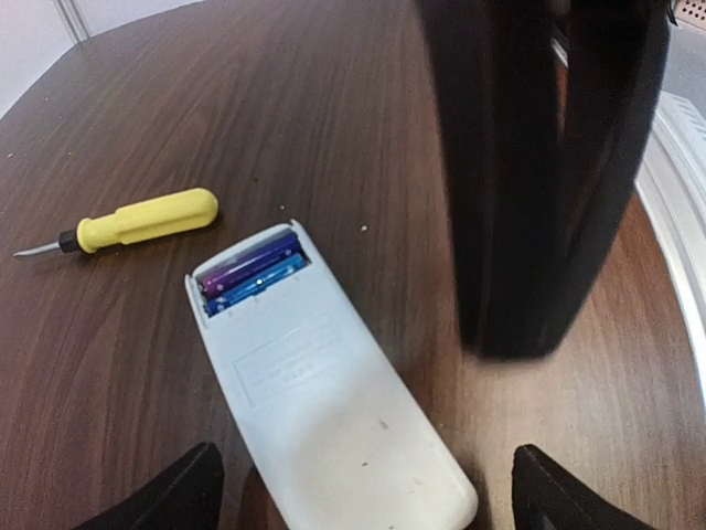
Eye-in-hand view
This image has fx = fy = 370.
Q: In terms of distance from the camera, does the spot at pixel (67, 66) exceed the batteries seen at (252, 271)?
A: yes
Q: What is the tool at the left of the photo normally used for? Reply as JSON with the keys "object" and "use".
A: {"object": "screwdriver", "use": "turning screws to tighten or loosen them"}
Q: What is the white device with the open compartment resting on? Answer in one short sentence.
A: It is resting on a dark brown wood-grain surface.
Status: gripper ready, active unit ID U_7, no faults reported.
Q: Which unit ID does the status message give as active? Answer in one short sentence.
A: The active unit ID is U_7.
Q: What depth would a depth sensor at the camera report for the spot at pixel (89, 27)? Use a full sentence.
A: The spot at pixel (89, 27) has a depth from the camera of 17.9 in.
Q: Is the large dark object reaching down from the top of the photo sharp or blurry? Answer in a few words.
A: Blurry and out of focus.
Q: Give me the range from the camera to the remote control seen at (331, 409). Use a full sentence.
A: The range from the camera to the remote control seen at (331, 409) is 4.2 in.
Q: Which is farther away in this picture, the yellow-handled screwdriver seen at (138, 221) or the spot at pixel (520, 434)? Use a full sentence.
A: Seen from the camera, of the yellow-handled screwdriver seen at (138, 221) and the spot at pixel (520, 434) the further one is the yellow-handled screwdriver seen at (138, 221).
